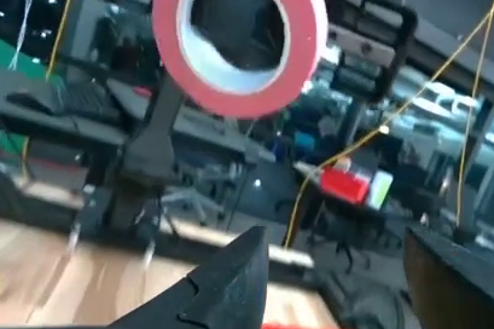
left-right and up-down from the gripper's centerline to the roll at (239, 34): 4 centimeters left, 5 centimeters up
